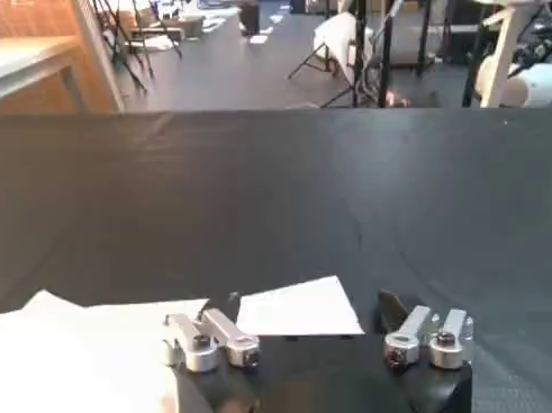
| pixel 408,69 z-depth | 3.3 m |
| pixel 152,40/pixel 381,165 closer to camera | Pixel 381,165 |
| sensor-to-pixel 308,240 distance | 0.3 m |
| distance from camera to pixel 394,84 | 3.0 m |
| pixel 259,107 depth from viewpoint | 2.8 m |
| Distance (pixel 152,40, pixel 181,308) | 5.2 m |
